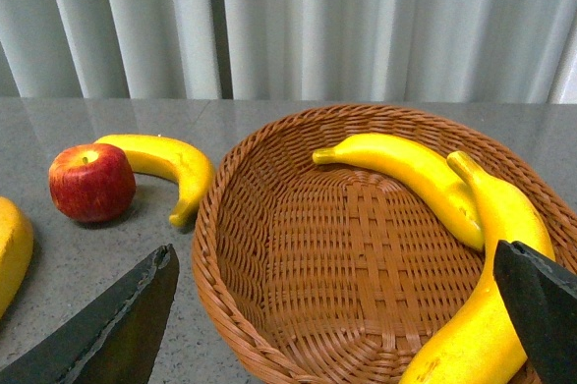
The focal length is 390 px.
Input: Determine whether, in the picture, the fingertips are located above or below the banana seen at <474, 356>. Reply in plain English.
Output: In the picture, the fingertips are above the banana seen at <474, 356>.
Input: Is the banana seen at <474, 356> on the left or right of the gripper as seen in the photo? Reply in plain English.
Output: Relative to the end effector, the banana seen at <474, 356> falls on the right.
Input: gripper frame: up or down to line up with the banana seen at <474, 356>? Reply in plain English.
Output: To aim directly at the banana seen at <474, 356>, the end effector must shift, in its own frame, down.
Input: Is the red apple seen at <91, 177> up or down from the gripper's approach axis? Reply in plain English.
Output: In the gripper's frame, the vertical direction toward the red apple seen at <91, 177> is down.
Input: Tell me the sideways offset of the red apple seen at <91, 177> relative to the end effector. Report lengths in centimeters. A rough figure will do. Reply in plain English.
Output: The side offset from the fingertips to the red apple seen at <91, 177> works out to 18 cm to the left.
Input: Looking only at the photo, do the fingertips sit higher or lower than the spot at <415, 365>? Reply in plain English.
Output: The fingertips are higher in the photo.
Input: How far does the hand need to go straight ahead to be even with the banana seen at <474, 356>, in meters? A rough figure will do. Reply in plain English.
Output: In the pointing direction, the distance still to close between the jaws and the banana seen at <474, 356> is 0.04 m.
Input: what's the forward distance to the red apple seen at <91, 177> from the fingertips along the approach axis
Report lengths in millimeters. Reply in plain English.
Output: Moving straight along its axis, the tool tip reaches the level of the red apple seen at <91, 177> after 205 mm.
